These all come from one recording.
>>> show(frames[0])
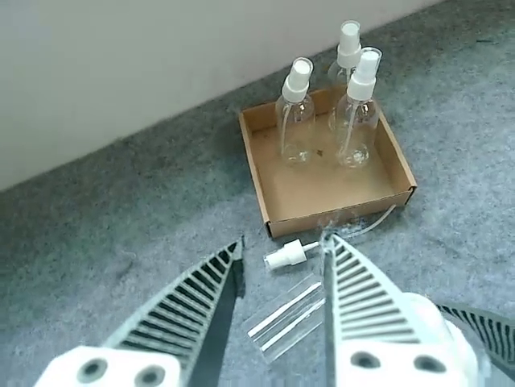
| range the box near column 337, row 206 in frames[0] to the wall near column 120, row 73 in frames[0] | 28.8cm |
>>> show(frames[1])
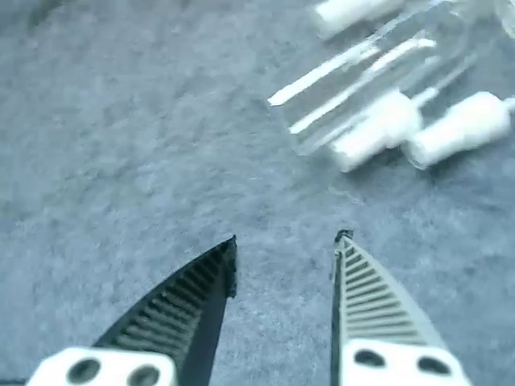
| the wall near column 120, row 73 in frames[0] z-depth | 41.9cm |
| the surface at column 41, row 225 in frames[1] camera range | 22.4cm |
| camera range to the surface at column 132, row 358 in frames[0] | 7.6cm |
